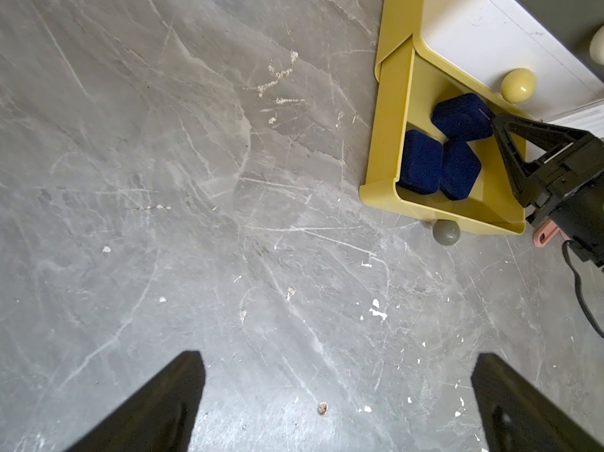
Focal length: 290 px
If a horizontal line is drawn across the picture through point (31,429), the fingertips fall above it.
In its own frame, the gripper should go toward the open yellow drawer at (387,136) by 52 mm right and 20 mm up.
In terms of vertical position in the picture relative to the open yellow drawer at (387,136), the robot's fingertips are further down.
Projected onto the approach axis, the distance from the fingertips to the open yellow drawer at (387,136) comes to 213 mm.
